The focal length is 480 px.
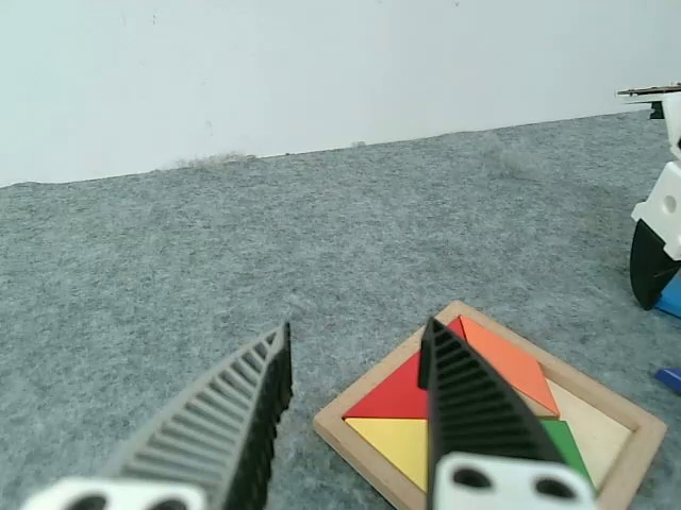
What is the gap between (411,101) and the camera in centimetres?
45.3

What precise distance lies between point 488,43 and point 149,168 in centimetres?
32.5

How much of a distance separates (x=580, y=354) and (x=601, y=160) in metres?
0.248

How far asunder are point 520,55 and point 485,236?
0.220 meters

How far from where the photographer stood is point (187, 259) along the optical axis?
32.2cm

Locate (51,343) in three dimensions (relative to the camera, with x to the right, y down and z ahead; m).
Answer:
(-0.157, 0.048, 0.263)

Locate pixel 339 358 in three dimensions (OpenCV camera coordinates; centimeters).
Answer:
(0.1, 5.5, 25.8)

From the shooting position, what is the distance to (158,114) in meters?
0.394

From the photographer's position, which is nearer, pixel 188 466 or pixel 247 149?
pixel 188 466

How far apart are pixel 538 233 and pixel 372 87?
0.197 metres

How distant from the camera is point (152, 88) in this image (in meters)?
0.382

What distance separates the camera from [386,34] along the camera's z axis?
0.411 m

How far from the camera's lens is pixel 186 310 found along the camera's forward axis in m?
0.284

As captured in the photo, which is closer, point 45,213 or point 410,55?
point 45,213

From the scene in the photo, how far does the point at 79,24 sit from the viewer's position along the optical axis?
34.3cm

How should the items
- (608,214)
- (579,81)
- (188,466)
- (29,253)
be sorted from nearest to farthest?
(188,466), (29,253), (608,214), (579,81)

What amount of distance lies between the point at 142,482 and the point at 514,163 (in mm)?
423

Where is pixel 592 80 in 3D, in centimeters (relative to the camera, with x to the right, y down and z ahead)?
(26.1, -18.2, 49.8)

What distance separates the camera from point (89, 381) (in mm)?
244

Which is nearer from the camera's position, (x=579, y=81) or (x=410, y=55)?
(x=410, y=55)

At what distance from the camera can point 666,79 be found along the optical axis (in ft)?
1.726

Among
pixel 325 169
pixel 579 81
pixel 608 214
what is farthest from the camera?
pixel 579 81

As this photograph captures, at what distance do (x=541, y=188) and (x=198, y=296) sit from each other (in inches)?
11.25
